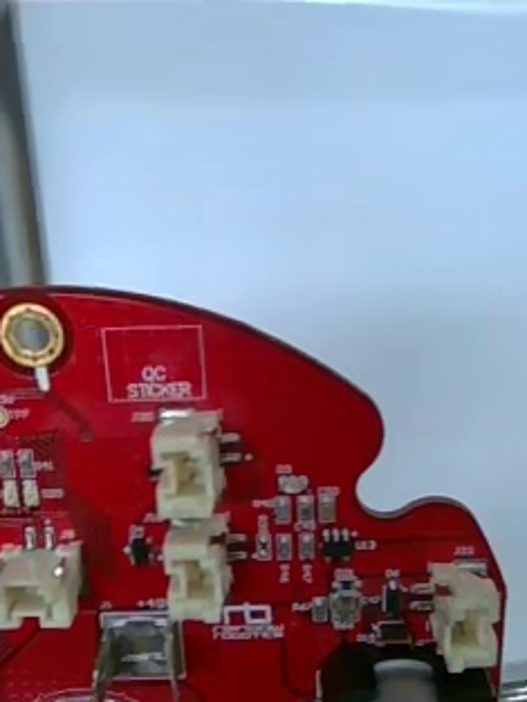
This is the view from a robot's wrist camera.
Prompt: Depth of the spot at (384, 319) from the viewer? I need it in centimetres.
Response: 25.0

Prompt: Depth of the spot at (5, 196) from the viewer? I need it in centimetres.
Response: 21.8

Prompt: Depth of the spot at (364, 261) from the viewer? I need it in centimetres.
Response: 24.5

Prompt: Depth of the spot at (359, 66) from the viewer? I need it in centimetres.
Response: 23.3

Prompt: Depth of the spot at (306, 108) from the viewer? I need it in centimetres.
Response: 23.3

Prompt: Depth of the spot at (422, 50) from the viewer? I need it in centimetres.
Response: 23.4

